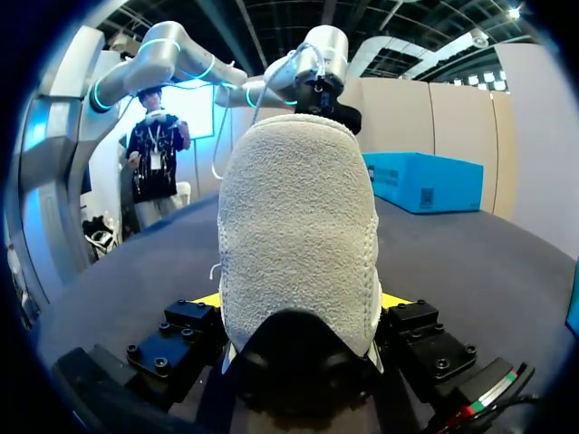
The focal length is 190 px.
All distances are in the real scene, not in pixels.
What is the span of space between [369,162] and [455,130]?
1778 mm

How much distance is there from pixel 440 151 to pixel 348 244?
7.432 feet

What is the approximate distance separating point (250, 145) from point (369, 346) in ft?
0.32

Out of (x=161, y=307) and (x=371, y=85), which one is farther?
(x=371, y=85)

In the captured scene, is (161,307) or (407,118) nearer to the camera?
(161,307)

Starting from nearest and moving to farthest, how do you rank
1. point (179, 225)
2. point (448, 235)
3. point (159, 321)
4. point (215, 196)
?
point (159, 321)
point (448, 235)
point (179, 225)
point (215, 196)

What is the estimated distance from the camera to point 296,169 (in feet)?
0.23

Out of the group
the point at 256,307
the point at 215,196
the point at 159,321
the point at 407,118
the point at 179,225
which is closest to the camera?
the point at 256,307

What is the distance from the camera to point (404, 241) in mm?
245

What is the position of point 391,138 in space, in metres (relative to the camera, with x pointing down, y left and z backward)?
(-0.838, -1.055, -1.666)

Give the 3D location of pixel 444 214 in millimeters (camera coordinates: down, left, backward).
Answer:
(-9, -372, -349)

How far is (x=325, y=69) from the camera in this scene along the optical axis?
0.24 m

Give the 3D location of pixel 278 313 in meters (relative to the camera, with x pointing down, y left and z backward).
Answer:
(0.033, 0.004, -0.060)

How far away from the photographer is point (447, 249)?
20.1cm

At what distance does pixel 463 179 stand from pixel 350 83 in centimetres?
185.6

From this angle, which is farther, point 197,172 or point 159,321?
point 197,172

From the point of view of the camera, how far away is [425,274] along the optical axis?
0.16m

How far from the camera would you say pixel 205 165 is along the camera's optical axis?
1.69 meters

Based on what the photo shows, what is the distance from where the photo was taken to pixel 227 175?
0.08 metres

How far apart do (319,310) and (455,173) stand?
510mm

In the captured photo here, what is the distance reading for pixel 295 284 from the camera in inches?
2.51

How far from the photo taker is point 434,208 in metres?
0.36

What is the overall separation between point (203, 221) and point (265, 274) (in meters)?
0.38
